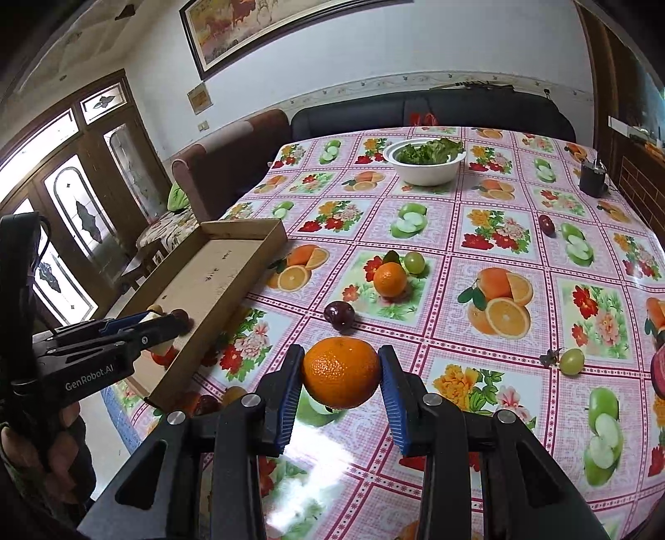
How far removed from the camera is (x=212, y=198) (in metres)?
1.32

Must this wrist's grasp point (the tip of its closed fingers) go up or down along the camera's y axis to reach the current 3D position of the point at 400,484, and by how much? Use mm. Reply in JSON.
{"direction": "down", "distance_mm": 96}

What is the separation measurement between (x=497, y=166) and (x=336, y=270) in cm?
39.3

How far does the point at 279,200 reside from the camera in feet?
1.61

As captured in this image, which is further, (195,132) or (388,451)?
(195,132)

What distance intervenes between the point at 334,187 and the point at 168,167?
132.12 inches

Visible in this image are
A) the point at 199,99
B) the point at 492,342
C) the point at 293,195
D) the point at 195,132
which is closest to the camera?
the point at 492,342

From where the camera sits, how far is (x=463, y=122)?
1.07 metres

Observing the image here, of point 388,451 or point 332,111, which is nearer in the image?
point 388,451

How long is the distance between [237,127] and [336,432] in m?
1.77

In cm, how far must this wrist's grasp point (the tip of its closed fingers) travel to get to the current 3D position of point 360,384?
3.5

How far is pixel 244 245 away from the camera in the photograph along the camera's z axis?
1.308 feet

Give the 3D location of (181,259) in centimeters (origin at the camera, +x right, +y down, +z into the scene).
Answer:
(-28.9, -4.8, 40.4)

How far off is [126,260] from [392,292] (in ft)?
11.09

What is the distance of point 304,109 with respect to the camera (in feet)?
5.05

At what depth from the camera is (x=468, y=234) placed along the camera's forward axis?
292 mm

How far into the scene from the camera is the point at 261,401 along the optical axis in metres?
0.07

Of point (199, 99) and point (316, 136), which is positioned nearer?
point (316, 136)

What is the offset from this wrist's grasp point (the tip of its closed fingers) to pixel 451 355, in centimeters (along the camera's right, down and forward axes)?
(9.2, 2.1, 6.3)

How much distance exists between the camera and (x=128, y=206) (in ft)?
7.21

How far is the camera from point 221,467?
0.04 meters

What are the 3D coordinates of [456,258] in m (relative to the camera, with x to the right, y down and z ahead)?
(0.134, -0.032, 0.270)

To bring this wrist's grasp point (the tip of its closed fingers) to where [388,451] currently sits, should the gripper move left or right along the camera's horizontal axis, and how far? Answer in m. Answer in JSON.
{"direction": "right", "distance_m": 0.033}

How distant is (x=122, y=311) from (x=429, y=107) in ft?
5.17

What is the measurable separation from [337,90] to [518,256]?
5.938 feet

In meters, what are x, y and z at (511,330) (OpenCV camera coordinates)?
(0.154, 0.039, 0.190)

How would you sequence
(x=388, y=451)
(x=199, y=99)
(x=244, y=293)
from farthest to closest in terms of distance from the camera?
(x=199, y=99)
(x=244, y=293)
(x=388, y=451)
